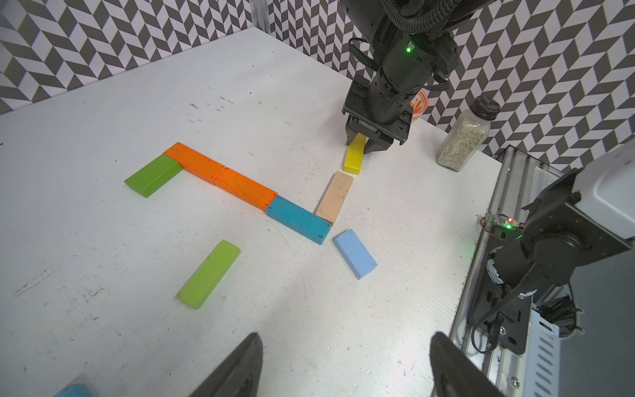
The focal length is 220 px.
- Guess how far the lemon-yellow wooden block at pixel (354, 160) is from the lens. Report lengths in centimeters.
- That's 38.2 centimeters.
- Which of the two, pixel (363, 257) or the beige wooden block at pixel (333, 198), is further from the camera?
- The beige wooden block at pixel (333, 198) is the farther one.
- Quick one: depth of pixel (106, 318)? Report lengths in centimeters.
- It's about 22.8 centimeters away.
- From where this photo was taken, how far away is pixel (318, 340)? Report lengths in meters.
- Somewhere near 0.247 meters.
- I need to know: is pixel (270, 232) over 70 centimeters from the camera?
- no
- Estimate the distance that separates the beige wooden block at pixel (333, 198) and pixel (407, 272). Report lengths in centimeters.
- Around 14.3 centimeters, point to point.
